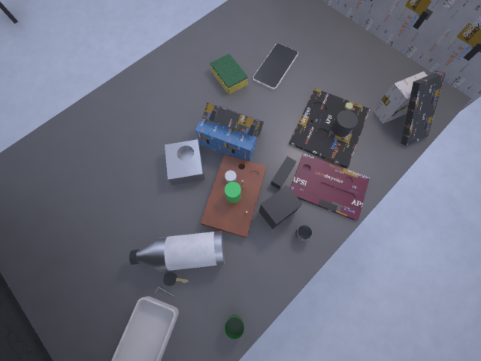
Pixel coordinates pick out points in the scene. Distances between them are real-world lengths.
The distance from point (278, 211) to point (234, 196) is 0.097m.
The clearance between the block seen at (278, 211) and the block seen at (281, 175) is 0.013m.
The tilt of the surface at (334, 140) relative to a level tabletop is 0 deg.
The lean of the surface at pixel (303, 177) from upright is 90 deg.
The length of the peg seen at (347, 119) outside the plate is 0.043m.
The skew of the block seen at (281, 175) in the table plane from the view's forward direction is 34 deg.
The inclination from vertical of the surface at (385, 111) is 0 deg.
